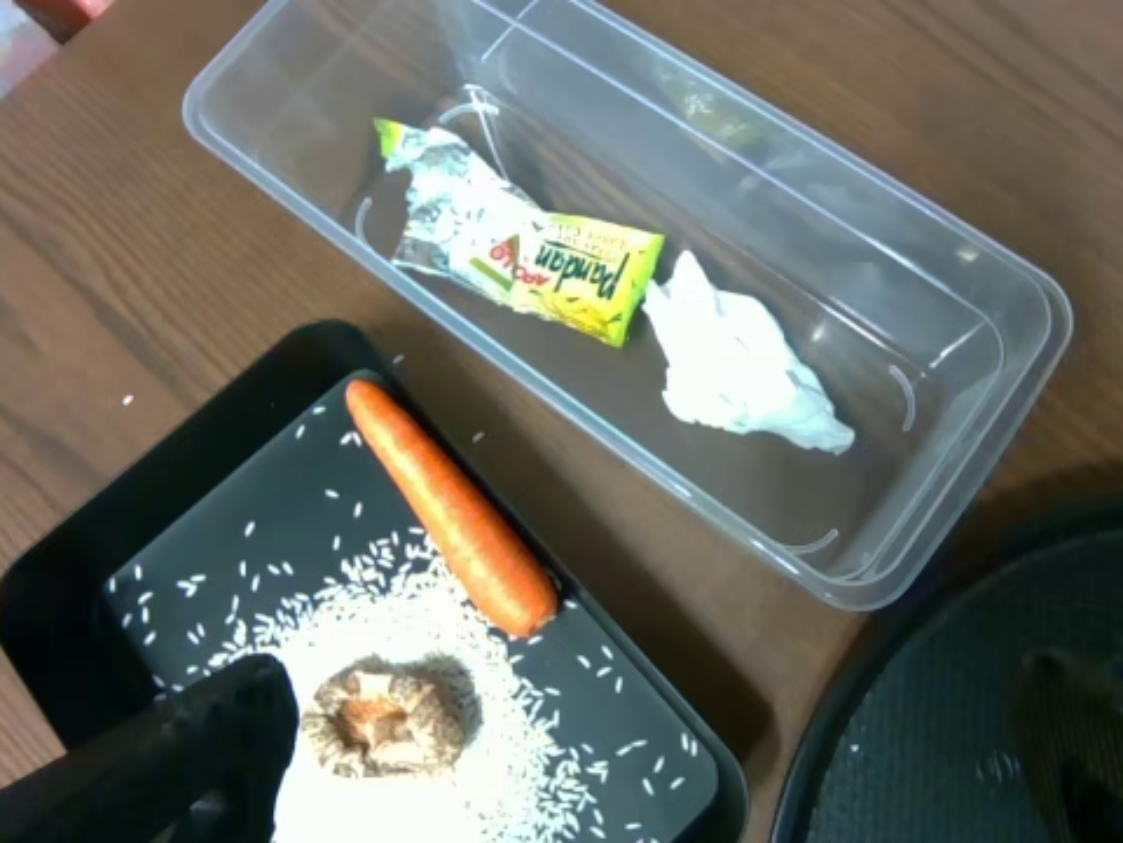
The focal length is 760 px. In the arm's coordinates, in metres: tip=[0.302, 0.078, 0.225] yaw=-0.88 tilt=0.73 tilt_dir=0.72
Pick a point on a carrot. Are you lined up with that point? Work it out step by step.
Carrot: at (494, 565)
Where the gripper would land if it went straight down: (663, 650)
Error right in the image: about -0.070 m
Error up in the image: about 0.033 m
Image right, in the arm's axes = (cos(yaw), sin(yaw)) = (cos(-0.88), sin(-0.88)) = (0.637, -0.771)
Image up, in the arm's axes = (-sin(yaw), cos(yaw)) = (0.771, 0.637)
Move = error right * image right + error up * image up = -0.070 * (0.637, -0.771) + 0.033 * (0.771, 0.637) = (-0.019, 0.075) m
New position = tip + move = (0.302, 0.078) + (-0.019, 0.075) = (0.283, 0.153) m
Length of the move = sqrt((-0.019)^2 + 0.075^2) = 0.077 m
Lined up (within 0.02 m)? 0.077 >= 0.02, so no
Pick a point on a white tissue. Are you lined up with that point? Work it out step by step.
White tissue: at (745, 387)
Where the gripper would land if it went straight down: (663, 650)
Error right in the image: about 0.033 m
Error up in the image: about 0.106 m
Image right, in the arm's axes = (cos(yaw), sin(yaw)) = (cos(-0.88), sin(-0.88)) = (0.637, -0.771)
Image up, in the arm's axes = (-sin(yaw), cos(yaw)) = (0.771, 0.637)
Move = error right * image right + error up * image up = 0.033 * (0.637, -0.771) + 0.106 * (0.771, 0.637) = (0.103, 0.042) m
New position = tip + move = (0.302, 0.078) + (0.103, 0.042) = (0.405, 0.120) m
Length of the move = sqrt(0.103^2 + 0.042^2) = 0.111 m
Lined up (within 0.02 m)? 0.111 >= 0.02, so no
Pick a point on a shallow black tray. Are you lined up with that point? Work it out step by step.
Shallow black tray: at (73, 654)
Where the gripper would land if it went straight down: (663, 650)
Error right in the image: about -0.255 m
Error up in the image: about -0.006 m
Image right, in the arm's axes = (cos(yaw), sin(yaw)) = (cos(-0.88), sin(-0.88)) = (0.637, -0.771)
Image up, in the arm's axes = (-sin(yaw), cos(yaw)) = (0.771, 0.637)
Move = error right * image right + error up * image up = -0.255 * (0.637, -0.771) + (-0.006) * (0.771, 0.637) = (-0.167, 0.193) m
New position = tip + move = (0.302, 0.078) + (-0.167, 0.193) = (0.135, 0.271) m
Length of the move = sqrt((-0.167)^2 + 0.193^2) = 0.255 m
Lined up (within 0.02 m)? 0.255 >= 0.02, so no
